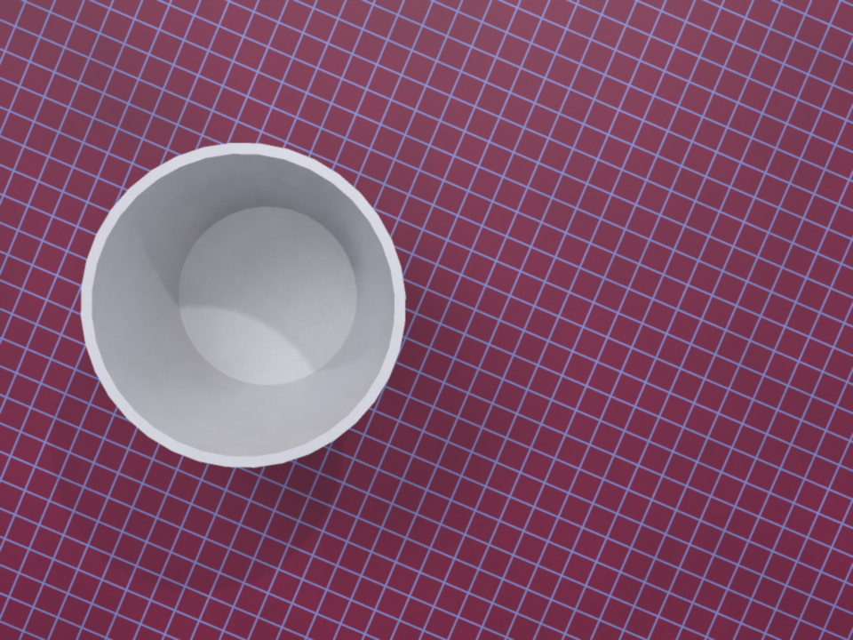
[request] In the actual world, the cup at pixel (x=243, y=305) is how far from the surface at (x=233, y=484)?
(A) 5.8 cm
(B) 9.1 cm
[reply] (A) 5.8 cm
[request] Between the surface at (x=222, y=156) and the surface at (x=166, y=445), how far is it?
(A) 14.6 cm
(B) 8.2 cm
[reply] (B) 8.2 cm
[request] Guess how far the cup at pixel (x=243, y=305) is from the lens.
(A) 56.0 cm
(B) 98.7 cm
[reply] (A) 56.0 cm
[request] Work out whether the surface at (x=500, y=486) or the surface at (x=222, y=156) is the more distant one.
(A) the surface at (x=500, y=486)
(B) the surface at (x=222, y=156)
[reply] (A) the surface at (x=500, y=486)
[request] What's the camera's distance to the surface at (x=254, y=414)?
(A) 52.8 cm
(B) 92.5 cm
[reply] (A) 52.8 cm
